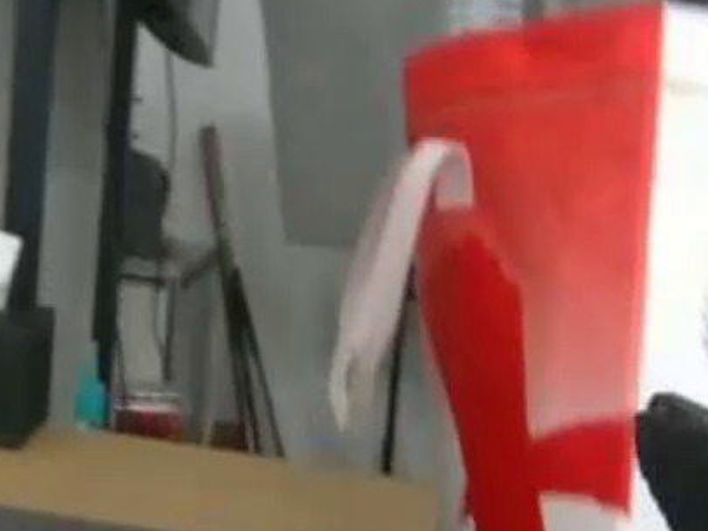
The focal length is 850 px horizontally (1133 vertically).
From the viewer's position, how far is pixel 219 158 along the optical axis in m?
3.214

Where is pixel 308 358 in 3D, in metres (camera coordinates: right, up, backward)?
(-0.198, -0.289, -3.498)

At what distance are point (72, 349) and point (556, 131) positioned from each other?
112.9 cm

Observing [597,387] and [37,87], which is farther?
[37,87]

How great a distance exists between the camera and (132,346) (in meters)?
2.004

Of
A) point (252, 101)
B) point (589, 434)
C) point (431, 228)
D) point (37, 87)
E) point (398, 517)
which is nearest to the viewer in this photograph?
point (589, 434)

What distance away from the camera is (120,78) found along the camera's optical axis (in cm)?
151.3

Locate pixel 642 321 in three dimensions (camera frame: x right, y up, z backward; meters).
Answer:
(0.118, -0.018, -0.371)

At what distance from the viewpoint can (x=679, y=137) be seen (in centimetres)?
37.5

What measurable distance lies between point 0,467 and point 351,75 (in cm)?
134.0

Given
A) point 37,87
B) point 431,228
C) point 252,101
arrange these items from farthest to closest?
point 252,101 > point 37,87 > point 431,228

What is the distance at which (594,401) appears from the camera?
1.233ft

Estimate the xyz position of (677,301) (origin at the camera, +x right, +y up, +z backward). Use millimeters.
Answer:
(131, -12, -370)

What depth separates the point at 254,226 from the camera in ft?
11.102

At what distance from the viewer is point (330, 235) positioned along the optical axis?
7.078 ft

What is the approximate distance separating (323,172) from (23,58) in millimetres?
1181

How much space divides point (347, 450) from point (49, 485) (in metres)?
2.755

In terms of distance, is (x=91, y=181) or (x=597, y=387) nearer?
(x=597, y=387)

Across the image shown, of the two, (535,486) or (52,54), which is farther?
(52,54)

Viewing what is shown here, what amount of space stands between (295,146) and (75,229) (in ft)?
2.805

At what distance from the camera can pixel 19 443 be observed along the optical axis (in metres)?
0.795

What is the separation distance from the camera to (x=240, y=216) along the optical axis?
3.365 meters

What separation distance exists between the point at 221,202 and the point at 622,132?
288.3cm
